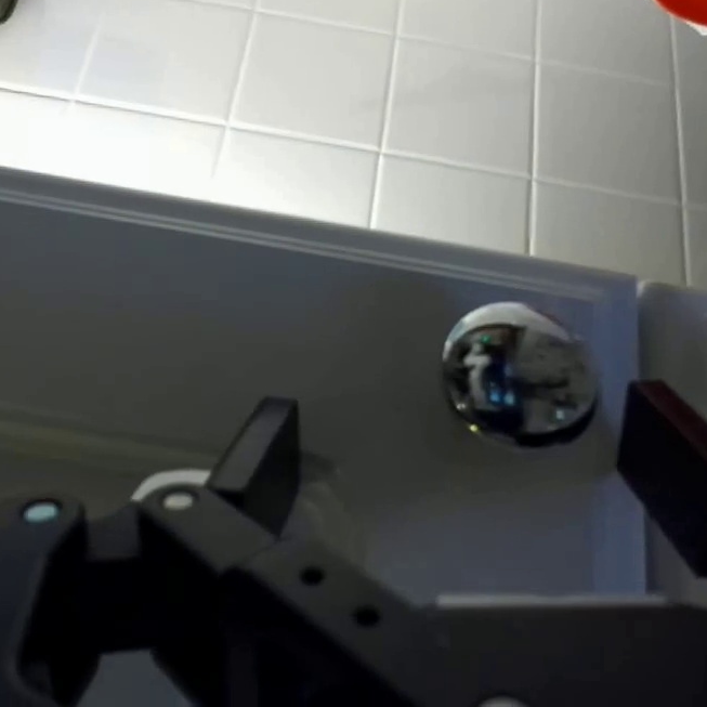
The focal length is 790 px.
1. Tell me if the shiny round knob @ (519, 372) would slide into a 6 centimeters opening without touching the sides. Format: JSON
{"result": true}
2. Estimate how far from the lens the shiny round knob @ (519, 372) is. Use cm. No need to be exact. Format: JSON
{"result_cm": 16}
